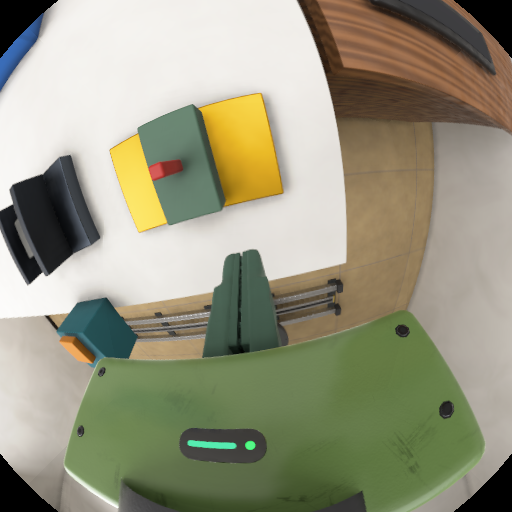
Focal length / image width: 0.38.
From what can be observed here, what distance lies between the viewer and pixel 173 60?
10.8 cm

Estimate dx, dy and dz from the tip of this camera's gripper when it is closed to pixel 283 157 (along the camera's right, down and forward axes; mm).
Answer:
(34, -92, 23)

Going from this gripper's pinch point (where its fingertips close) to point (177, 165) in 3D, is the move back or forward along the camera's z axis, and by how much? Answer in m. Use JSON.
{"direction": "back", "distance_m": 0.028}

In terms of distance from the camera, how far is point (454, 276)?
0.822 m

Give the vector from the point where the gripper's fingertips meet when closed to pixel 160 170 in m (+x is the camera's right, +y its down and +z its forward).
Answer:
(-0.047, -0.046, -0.050)

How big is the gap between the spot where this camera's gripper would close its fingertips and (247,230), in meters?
0.064

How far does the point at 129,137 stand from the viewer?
14.5cm

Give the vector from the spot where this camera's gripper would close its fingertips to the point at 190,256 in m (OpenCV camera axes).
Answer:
(-0.068, 0.003, 0.071)

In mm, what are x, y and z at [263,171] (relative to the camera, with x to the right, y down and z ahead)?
(7, -76, 165)

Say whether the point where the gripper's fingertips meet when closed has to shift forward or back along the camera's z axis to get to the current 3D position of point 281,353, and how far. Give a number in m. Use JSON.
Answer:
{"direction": "back", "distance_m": 0.102}

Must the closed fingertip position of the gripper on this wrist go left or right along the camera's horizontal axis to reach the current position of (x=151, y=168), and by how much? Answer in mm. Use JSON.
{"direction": "left", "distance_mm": 53}

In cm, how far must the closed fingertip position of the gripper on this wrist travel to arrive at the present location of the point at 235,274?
4.5

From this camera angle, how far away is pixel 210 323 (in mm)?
75

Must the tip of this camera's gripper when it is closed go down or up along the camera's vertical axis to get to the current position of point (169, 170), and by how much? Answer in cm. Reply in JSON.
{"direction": "up", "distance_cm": 5.0}

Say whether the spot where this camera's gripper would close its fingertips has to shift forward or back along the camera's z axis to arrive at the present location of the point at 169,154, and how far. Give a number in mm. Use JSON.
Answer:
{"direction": "back", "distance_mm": 22}

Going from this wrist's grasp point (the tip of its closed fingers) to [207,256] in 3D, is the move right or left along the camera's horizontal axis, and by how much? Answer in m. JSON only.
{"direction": "left", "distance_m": 0.047}

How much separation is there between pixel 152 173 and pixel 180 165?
0.111ft

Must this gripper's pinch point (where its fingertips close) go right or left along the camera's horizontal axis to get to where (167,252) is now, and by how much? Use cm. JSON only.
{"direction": "left", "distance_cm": 9.6}
